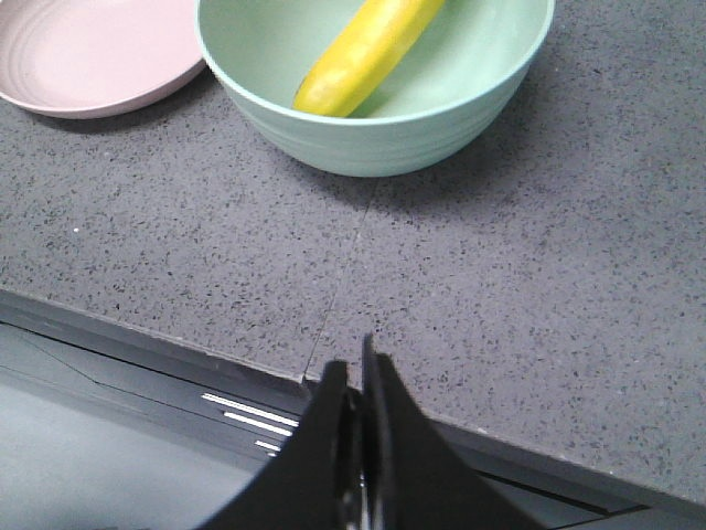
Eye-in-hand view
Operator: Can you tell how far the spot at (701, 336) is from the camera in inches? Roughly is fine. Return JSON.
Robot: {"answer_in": 11}
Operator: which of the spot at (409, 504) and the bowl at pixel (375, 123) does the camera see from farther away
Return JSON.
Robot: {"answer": "bowl at pixel (375, 123)"}
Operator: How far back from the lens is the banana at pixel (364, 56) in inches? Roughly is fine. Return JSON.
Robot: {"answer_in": 13}
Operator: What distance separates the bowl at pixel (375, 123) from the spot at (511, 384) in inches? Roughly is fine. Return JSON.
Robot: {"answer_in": 6}
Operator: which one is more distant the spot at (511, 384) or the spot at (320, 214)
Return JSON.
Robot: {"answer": "spot at (320, 214)"}
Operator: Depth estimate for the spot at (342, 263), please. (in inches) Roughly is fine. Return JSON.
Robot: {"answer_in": 13}
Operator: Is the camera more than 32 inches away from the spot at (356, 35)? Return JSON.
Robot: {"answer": false}
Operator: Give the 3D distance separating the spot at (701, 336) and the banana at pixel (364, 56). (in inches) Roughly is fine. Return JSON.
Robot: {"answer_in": 10}
